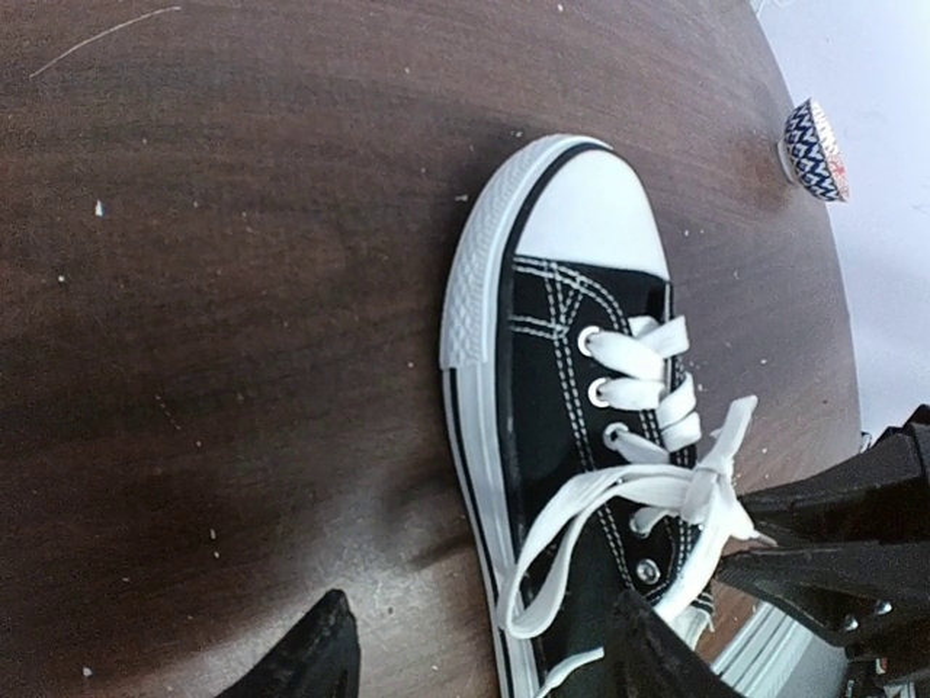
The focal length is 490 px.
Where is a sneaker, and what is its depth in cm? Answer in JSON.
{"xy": [592, 500], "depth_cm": 13.6}
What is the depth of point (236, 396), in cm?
12.2
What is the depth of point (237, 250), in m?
0.125
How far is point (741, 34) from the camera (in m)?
0.436
